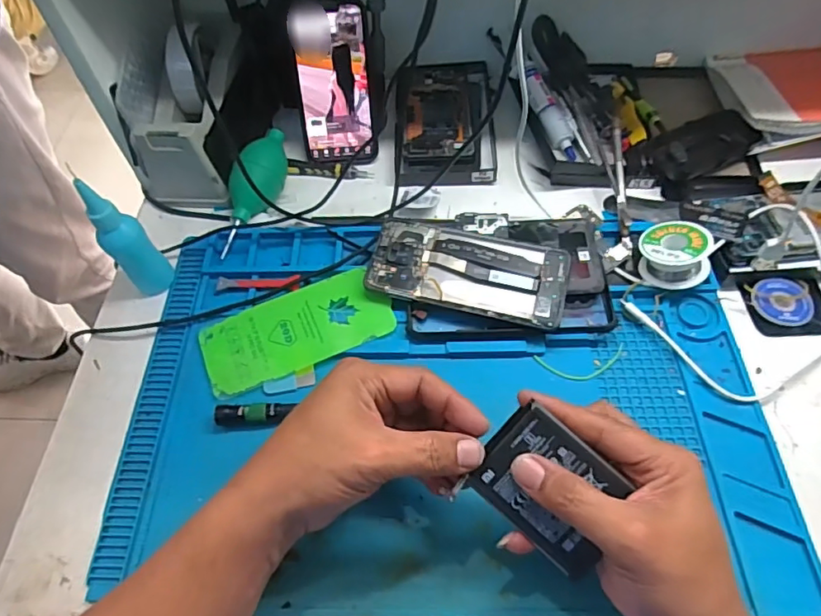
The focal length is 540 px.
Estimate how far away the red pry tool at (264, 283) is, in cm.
48.2
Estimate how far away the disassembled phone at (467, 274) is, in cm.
45.1
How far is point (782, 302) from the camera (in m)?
0.447
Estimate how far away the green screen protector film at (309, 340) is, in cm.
45.3
